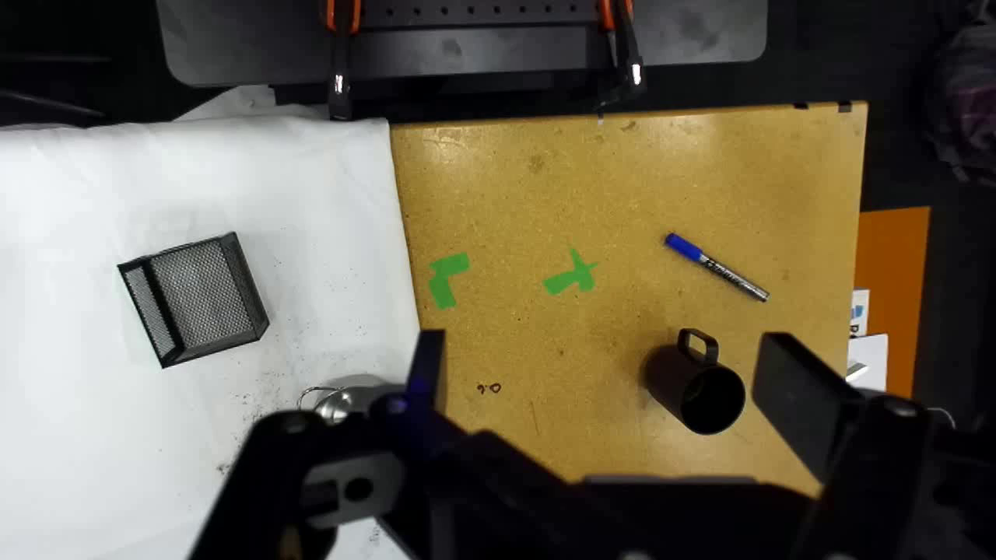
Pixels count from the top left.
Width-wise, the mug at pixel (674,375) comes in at 8.4 centimeters.
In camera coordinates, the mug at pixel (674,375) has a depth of 67.1 centimeters.
